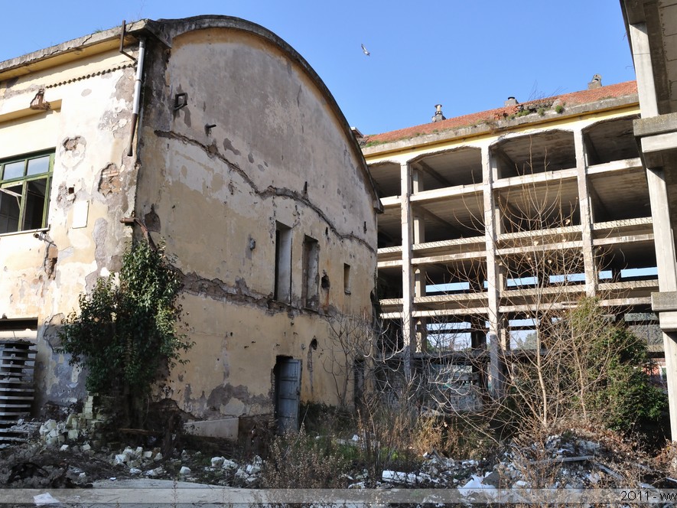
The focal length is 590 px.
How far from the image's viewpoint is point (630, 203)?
1132 inches

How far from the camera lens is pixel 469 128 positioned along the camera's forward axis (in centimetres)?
2793

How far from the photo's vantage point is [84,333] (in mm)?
9290

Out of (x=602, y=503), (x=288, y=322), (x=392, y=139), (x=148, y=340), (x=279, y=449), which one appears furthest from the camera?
(x=392, y=139)

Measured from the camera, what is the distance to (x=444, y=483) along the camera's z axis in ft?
24.0

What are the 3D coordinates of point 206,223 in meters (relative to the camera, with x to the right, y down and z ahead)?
(-2.53, -0.58, 11.30)

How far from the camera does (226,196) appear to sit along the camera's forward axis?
12032 mm

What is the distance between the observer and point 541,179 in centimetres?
2513

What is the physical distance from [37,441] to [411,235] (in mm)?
21870

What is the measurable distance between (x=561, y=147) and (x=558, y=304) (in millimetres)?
19445

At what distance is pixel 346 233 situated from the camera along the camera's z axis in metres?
17.6

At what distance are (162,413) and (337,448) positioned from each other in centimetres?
293

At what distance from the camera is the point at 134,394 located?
9.36 meters

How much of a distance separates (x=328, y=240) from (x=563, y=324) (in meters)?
7.44

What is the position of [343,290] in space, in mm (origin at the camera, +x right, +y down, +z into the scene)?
(136, 1047, 16892)

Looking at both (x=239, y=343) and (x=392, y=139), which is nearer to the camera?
(x=239, y=343)

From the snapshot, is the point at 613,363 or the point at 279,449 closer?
the point at 279,449

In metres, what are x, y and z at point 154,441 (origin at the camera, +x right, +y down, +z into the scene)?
(-2.89, 2.95, 9.26)

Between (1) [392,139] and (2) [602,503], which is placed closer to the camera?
(2) [602,503]

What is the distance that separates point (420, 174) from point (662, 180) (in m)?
22.4

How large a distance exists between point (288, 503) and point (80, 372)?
5190mm

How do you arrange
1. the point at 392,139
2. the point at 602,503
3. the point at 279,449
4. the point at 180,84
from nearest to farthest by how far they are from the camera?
1. the point at 602,503
2. the point at 279,449
3. the point at 180,84
4. the point at 392,139

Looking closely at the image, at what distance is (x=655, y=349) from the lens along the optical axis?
23.3 metres
